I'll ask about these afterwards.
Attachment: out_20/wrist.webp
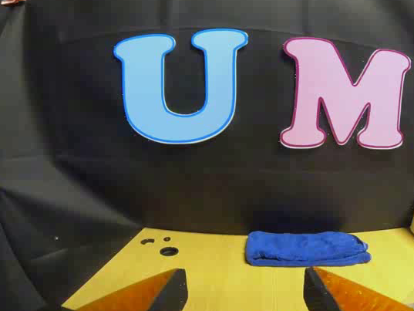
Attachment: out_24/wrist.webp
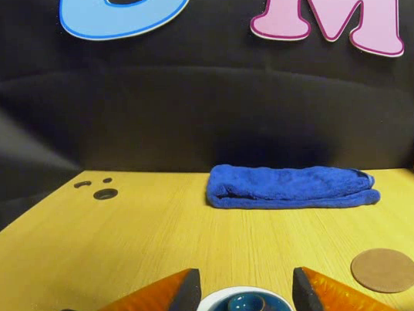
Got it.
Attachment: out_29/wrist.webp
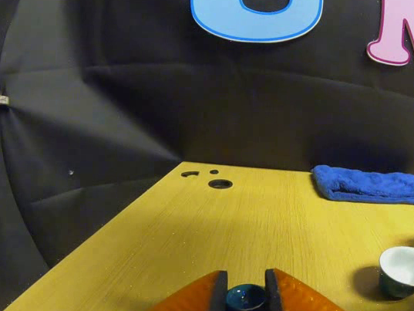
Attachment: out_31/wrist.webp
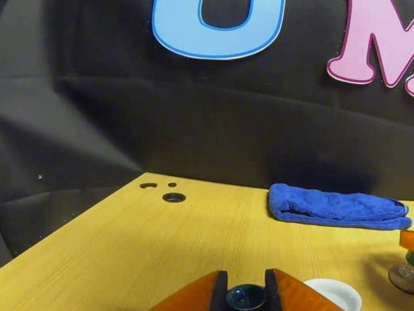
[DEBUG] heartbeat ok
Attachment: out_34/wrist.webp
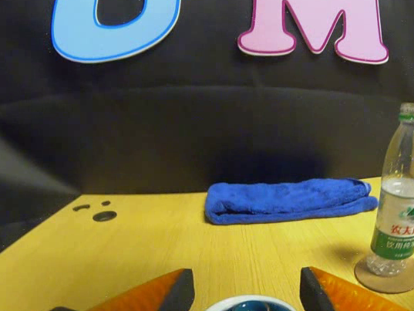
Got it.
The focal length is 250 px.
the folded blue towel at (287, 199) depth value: 51.2 centimetres
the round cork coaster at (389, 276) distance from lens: 20.5 centimetres
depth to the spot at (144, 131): 54.3 centimetres
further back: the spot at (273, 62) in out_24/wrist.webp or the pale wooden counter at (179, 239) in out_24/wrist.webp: the spot at (273, 62) in out_24/wrist.webp
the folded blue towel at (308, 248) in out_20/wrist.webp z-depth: 64.9 centimetres
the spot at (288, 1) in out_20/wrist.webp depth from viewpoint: 49.6 centimetres
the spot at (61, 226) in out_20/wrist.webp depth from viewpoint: 72.6 centimetres
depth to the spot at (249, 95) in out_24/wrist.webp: 50.1 centimetres
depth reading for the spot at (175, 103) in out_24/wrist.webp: 52.1 centimetres
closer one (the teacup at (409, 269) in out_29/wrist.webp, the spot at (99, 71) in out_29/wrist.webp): the teacup at (409, 269) in out_29/wrist.webp
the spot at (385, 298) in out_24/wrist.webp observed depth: 18.1 centimetres
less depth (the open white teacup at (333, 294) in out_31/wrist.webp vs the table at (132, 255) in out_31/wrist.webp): the open white teacup
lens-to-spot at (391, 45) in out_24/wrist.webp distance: 39.0 centimetres
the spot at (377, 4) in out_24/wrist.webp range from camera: 34.7 centimetres
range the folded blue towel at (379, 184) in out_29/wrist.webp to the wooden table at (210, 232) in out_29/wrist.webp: 46.1 centimetres
